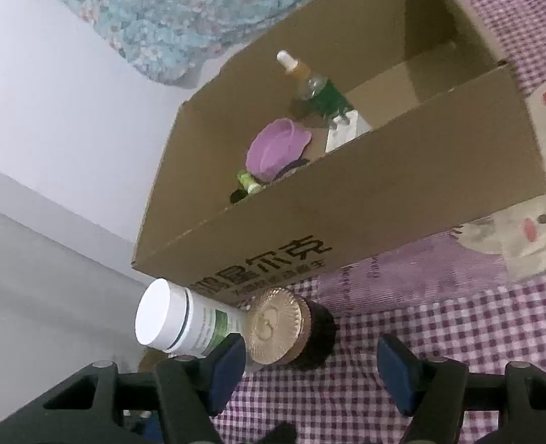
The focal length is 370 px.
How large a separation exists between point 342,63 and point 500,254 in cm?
26.1

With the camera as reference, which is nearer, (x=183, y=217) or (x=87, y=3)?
(x=183, y=217)

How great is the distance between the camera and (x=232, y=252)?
0.283 meters

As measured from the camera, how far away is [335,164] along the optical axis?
7.66 inches

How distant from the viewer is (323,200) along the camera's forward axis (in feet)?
0.730

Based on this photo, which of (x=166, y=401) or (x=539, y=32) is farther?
(x=539, y=32)

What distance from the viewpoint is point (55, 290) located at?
1074 millimetres

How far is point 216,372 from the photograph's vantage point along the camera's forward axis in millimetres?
95

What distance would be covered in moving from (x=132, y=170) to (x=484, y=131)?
98.8 cm

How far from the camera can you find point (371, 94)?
0.371 meters

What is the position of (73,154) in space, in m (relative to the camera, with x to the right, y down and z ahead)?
(-0.527, -0.183, 0.884)

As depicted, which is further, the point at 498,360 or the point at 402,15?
the point at 402,15

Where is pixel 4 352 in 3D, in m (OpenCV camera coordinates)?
(-0.853, 0.378, 0.906)

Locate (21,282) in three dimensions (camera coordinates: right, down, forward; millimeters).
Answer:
(-807, 171, 998)

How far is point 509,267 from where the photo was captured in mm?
200

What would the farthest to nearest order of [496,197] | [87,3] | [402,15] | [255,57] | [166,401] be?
[87,3] → [255,57] → [402,15] → [496,197] → [166,401]

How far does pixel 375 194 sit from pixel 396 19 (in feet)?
0.723

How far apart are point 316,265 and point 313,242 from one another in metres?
0.039

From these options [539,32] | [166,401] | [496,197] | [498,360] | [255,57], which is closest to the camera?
[166,401]

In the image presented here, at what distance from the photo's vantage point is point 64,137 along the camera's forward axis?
87.2 cm

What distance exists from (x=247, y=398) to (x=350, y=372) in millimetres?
110

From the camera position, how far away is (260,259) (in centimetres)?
29.3

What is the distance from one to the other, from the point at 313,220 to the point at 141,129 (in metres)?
0.966
